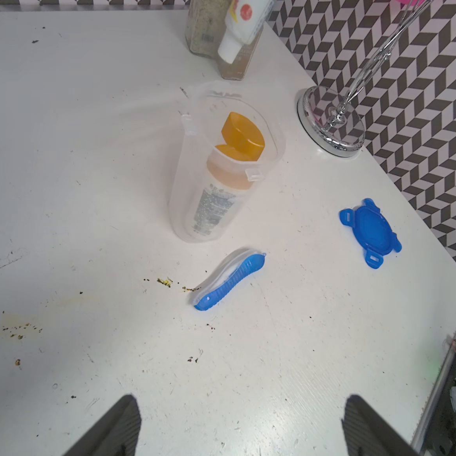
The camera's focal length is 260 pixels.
**lateral offset of the open cup at column 197, row 205 from the gripper fingers?**
Left: 3.0 cm

**Determine, in the wrist camera frame, whether the TCP must shift up or down to point straight at the open cup at column 197, row 205.**
Up

**How much distance separates the camera from the open cup at column 197, row 205?**
25.3 cm

